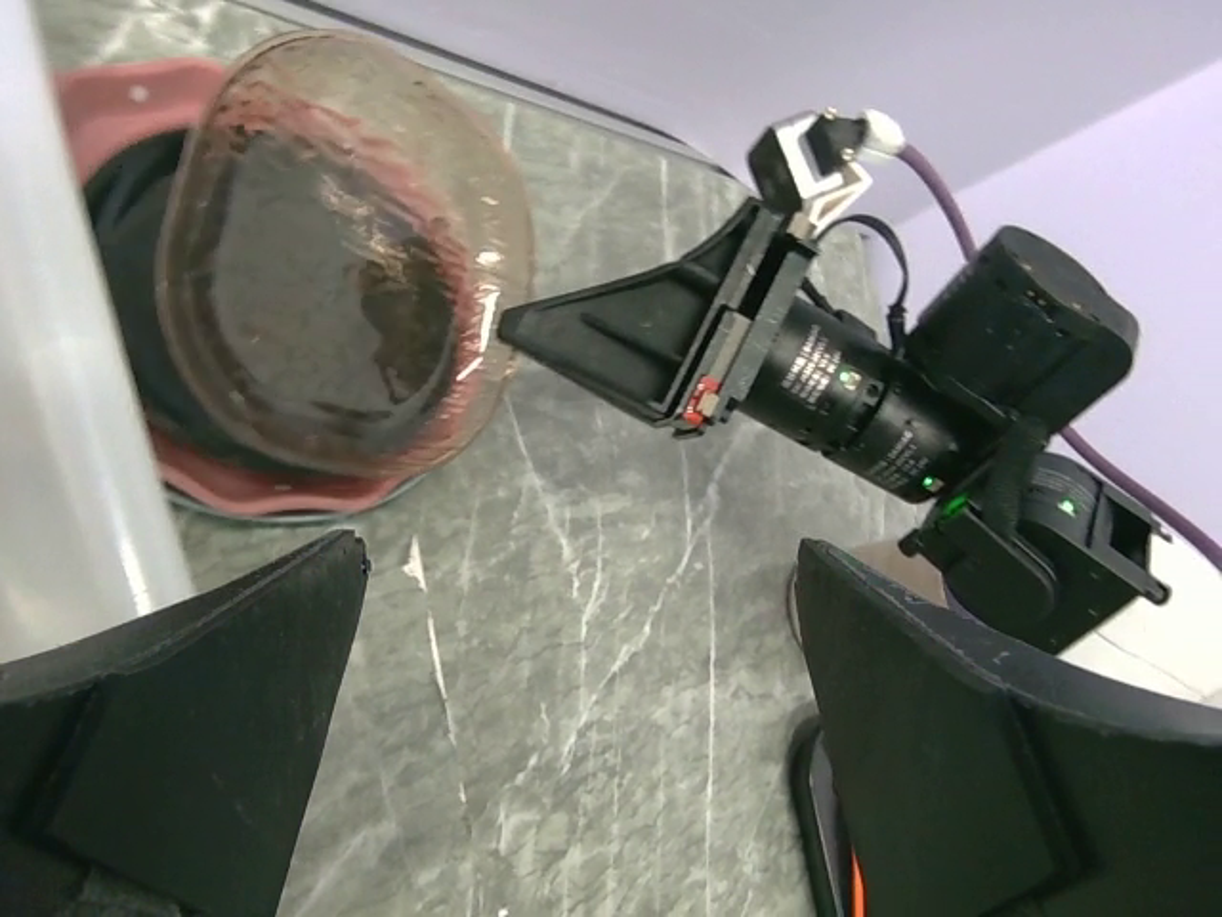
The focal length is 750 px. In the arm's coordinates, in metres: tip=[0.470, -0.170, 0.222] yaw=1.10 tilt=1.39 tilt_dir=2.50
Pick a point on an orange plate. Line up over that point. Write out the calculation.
Orange plate: pixel (165, 92)
Going straight down, the gripper lands at: (242, 673)
Offset right in the picture ≈ -0.089 m
Offset up in the picture ≈ 0.215 m
Picture right, in the arm's axes = (cos(yaw), sin(yaw)) = (cos(1.10), sin(1.10)) = (0.454, 0.891)
Picture up, in the arm's axes = (-sin(yaw), cos(yaw)) = (-0.891, 0.454)
Move = offset right × picture right + offset up × picture up = -0.089 × (0.454, 0.891) + 0.215 × (-0.891, 0.454) = (-0.232, 0.018) m
Goal = tip + move = (0.470, -0.170) + (-0.232, 0.018) = (0.238, -0.152) m
Distance to move = √((-0.232)² + 0.018²) = 0.233 m
Lined up already (within 0.02 m)? 0.233 ≥ 0.02, so no
